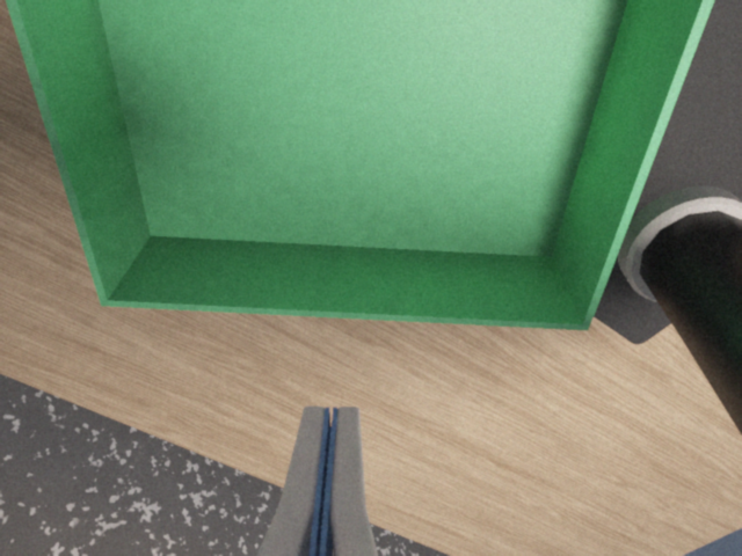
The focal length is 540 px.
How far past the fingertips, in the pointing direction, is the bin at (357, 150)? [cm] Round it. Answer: 26 cm.
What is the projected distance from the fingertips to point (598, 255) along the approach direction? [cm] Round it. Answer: 19 cm.
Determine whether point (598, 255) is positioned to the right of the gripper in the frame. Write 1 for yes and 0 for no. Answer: 1
